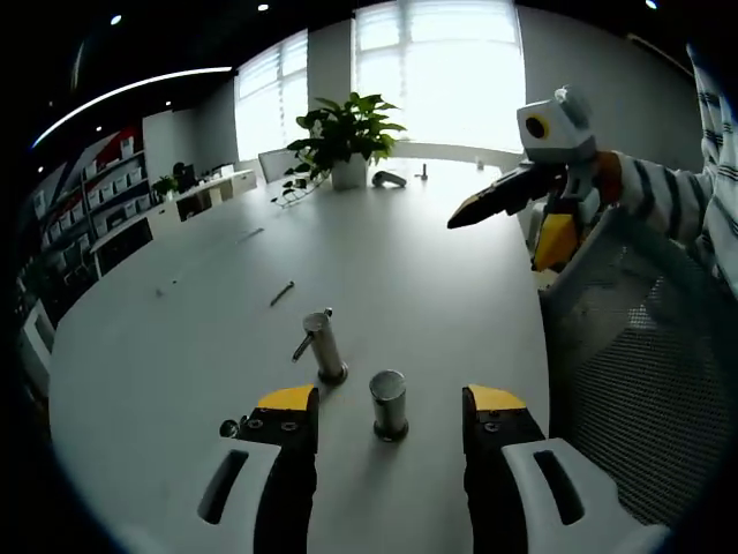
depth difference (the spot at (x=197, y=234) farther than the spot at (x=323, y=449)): 41 centimeters
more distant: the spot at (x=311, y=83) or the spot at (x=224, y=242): the spot at (x=311, y=83)
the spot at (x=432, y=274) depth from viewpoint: 33 centimeters
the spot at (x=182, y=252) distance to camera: 46 centimeters
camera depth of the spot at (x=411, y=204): 62 centimeters
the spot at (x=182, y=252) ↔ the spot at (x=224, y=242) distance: 14 centimeters
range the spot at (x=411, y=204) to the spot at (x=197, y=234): 63 centimeters
